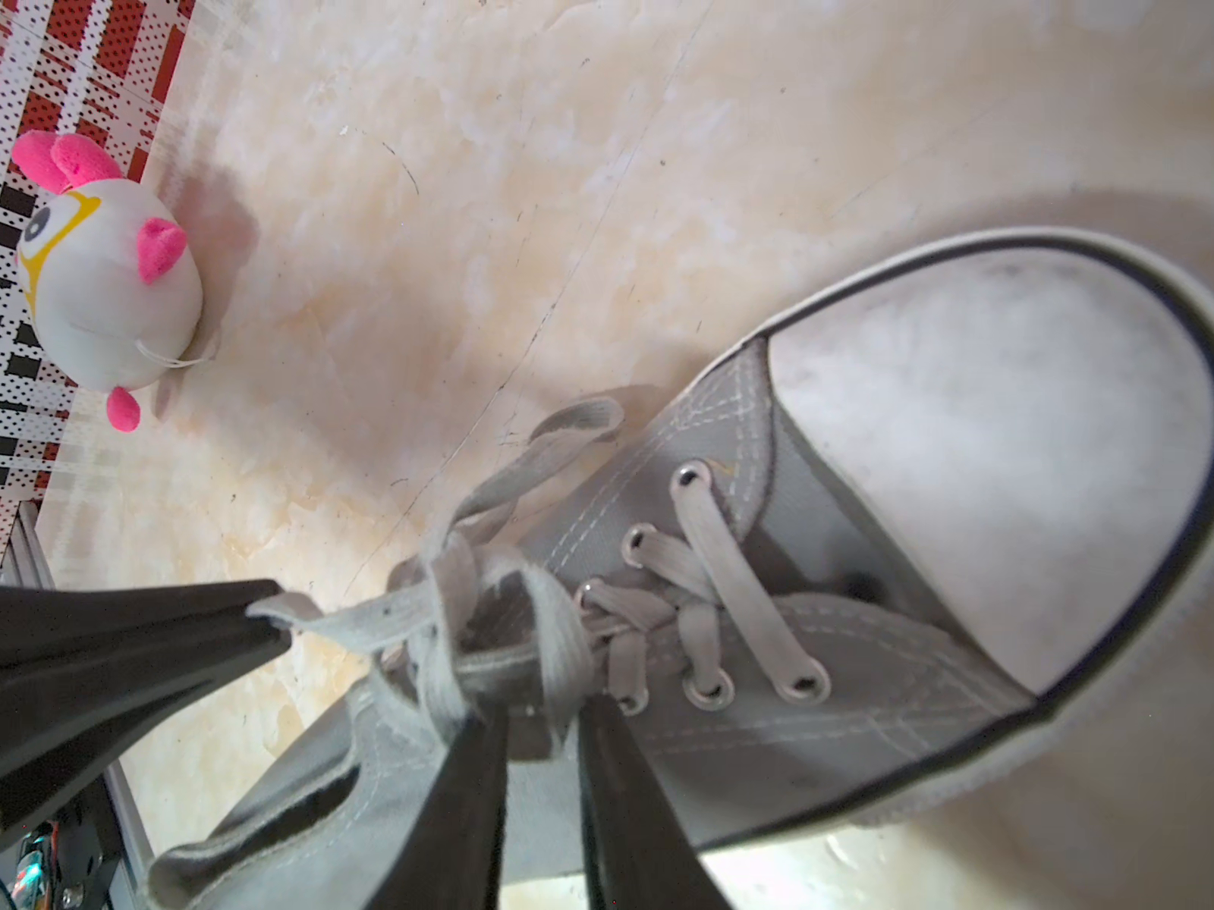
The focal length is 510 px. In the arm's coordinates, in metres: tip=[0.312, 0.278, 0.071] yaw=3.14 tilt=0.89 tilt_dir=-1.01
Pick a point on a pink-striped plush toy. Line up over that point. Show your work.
Pink-striped plush toy: pixel (103, 257)
Going straight down, the gripper lands at: (537, 738)
Offset right in the picture ≈ -0.290 m
Offset up in the picture ≈ 0.195 m
Picture right, in the arm's axes = (cos(yaw), sin(yaw)) = (cos(3.14), sin(3.14)) = (-1.000, 0.002)
Picture up, in the arm's axes = (-sin(yaw), cos(yaw)) = (-0.002, -1.000)
Move = offset right × picture right + offset up × picture up = -0.290 × (-1.000, 0.002) + 0.195 × (-0.002, -1.000) = (0.290, -0.196) m
Goal = tip + move = (0.312, 0.278) + (0.290, -0.196) = (0.602, 0.082) m
Length of the move = √(0.290² + (-0.196)²) = 0.350 m
Lined up already (within 0.02 m)? 0.350 ≥ 0.02, so no
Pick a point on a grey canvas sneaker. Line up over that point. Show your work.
Grey canvas sneaker: pixel (892, 544)
Going straight down, the gripper lands at: (537, 738)
Offset right in the picture ≈ 0.060 m
Offset up in the picture ≈ 0.032 m
Picture right, in the arm's axes = (cos(yaw), sin(yaw)) = (cos(3.14), sin(3.14)) = (-1.000, 0.002)
Picture up, in the arm's axes = (-sin(yaw), cos(yaw)) = (-0.002, -1.000)
Move = offset right × picture right + offset up × picture up = 0.060 × (-1.000, 0.002) + 0.032 × (-0.002, -1.000) = (-0.060, -0.032) m
Goal = tip + move = (0.312, 0.278) + (-0.060, -0.032) = (0.252, 0.246) m
Length of the move = √((-0.060)² + (-0.032)²) = 0.068 m
Lined up already (within 0.02 m)? 0.068 ≥ 0.02, so no
